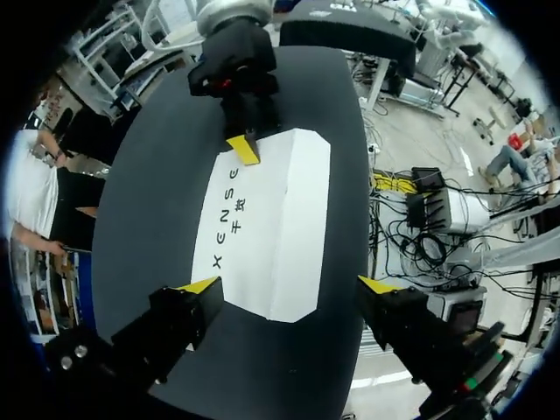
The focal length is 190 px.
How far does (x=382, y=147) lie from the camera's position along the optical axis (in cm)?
109.1

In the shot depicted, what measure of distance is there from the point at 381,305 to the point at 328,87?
0.425 m

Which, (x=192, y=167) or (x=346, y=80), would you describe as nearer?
(x=192, y=167)

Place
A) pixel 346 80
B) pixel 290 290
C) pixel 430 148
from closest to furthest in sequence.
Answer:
pixel 290 290, pixel 346 80, pixel 430 148

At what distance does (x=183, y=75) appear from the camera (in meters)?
0.429

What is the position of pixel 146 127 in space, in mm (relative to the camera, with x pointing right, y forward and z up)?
(-419, 376, 264)

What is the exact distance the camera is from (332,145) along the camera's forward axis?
0.960ft

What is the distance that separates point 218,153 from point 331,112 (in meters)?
0.231

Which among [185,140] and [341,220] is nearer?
[341,220]

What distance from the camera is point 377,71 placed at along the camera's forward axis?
0.820 metres

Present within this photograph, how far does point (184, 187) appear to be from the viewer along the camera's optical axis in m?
0.301

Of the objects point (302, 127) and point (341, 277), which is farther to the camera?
point (302, 127)

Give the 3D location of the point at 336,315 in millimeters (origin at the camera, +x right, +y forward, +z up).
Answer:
(68, 227, -139)

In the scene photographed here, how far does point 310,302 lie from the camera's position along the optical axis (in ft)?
0.508

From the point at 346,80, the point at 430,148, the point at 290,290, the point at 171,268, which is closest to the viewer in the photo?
the point at 290,290

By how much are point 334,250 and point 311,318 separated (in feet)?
0.339

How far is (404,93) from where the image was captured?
1020 mm

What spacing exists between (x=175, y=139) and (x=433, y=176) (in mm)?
1380

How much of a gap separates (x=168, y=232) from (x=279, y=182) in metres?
0.245

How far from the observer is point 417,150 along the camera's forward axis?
1068 mm

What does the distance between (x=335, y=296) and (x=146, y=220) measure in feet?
1.230

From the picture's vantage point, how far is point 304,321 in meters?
0.230

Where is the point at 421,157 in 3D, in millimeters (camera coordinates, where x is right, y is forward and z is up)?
(985, 1053, 441)
